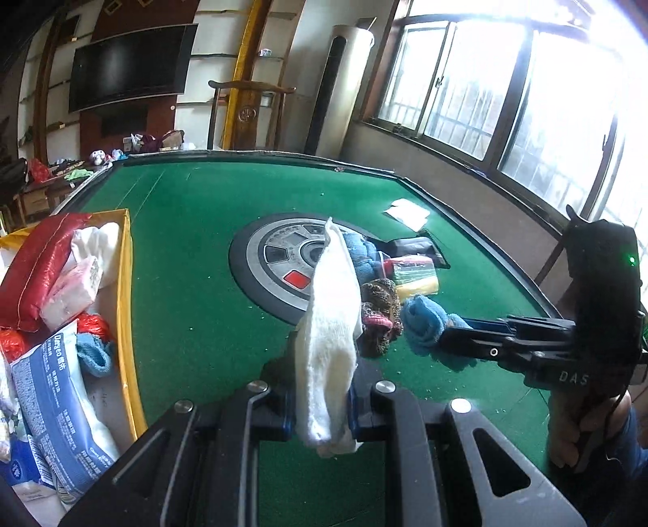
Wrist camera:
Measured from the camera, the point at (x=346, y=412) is 7.8 centimetres away.
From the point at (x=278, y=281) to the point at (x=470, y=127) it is 167.7 centimetres.
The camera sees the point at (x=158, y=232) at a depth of 27.7 centimetres.
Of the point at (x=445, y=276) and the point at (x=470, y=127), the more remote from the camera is the point at (x=470, y=127).
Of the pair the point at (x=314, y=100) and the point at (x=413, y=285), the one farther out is the point at (x=314, y=100).
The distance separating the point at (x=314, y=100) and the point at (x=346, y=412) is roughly 237.7 centimetres.
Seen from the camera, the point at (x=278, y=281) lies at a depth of 25.9 centimetres.
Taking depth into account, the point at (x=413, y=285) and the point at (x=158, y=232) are 32.6 centimetres apart.
